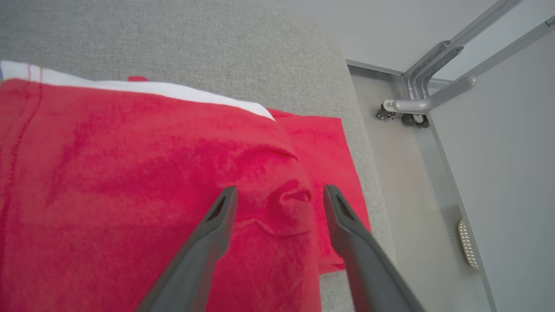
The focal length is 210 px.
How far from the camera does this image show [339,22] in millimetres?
546

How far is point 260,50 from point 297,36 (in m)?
0.05

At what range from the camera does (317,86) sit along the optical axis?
0.21 m

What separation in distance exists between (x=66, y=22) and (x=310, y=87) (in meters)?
0.23

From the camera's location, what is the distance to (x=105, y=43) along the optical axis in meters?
0.17

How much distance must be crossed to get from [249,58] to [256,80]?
0.091ft

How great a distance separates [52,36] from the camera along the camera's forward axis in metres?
0.17

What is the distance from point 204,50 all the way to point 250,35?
52 millimetres

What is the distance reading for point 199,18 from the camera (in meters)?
0.21

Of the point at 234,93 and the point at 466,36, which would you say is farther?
the point at 466,36

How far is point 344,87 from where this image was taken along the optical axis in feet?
0.71

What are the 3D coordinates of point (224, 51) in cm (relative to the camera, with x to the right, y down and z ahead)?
(-4.9, -11.3, 19.7)

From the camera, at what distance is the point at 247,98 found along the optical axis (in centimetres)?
18.1

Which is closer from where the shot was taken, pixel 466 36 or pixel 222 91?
pixel 222 91

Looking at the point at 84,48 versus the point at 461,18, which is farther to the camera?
the point at 461,18

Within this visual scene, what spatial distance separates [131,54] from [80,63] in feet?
0.13

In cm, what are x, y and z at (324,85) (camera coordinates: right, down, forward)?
(4.6, -8.7, 20.9)

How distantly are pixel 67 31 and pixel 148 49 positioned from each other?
7.2 cm

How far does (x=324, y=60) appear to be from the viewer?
0.727 feet

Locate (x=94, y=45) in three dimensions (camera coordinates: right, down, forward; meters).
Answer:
(-0.153, -0.107, 0.171)

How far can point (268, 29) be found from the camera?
224 millimetres
